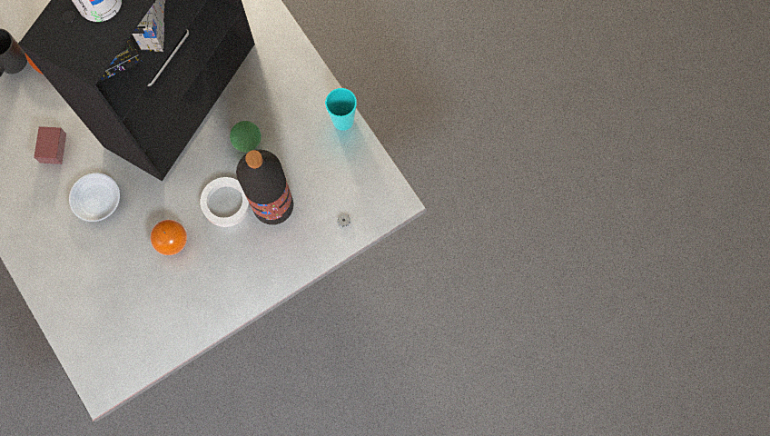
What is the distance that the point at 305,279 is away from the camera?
83.40 inches

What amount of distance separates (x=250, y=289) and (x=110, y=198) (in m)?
0.364

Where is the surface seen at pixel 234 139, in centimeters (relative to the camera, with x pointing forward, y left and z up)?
(214.3, 31.8, 16.6)

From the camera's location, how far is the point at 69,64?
168.7 cm

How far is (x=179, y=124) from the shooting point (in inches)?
86.86

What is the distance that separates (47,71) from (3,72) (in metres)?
0.522

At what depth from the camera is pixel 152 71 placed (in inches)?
73.56

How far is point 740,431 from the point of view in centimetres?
263.7

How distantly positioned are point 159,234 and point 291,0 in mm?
1143

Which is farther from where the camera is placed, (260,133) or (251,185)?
(260,133)

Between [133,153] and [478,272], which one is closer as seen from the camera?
[133,153]

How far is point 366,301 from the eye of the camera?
2738 millimetres

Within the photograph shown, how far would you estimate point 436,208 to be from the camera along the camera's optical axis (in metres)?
2.806

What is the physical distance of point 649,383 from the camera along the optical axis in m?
2.672

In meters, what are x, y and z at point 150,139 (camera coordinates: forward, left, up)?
(2.015, 0.468, 0.156)

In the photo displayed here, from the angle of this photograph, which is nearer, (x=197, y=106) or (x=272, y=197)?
(x=272, y=197)

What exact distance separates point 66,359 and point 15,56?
0.668 m
